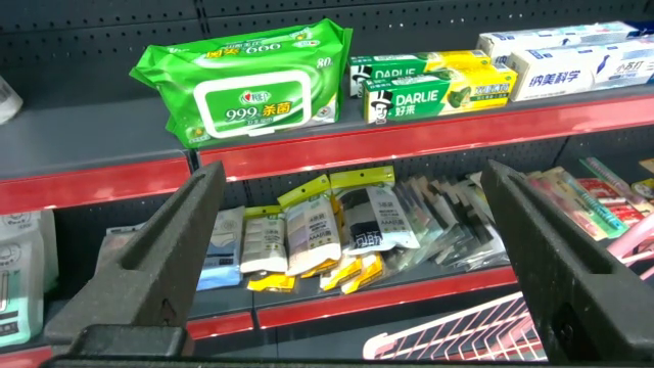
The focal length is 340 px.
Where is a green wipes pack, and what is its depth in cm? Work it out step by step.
Location: (246, 85)
Edge pixels: (162, 98), (343, 70)
Size in the image = √((343 - 162)² + (98 - 70)²) = 183 px
Actual size ≈ 18.9 cm
Depth = focal length · actual size / size in the image = 340 · 18.9 / 183 = 35.1 cm
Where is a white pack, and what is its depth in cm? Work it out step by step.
Location: (264, 250)
Edge pixels: (244, 240), (284, 239)
Size in the image = √((284 - 244)² + (240 - 239)²) = 40 px
Actual size ≈ 9.8 cm
Depth = focal length · actual size / size in the image = 340 · 9.8 / 40 = 83.3 cm
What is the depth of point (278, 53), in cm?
33.8
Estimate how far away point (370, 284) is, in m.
0.880
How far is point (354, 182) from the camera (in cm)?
92.8
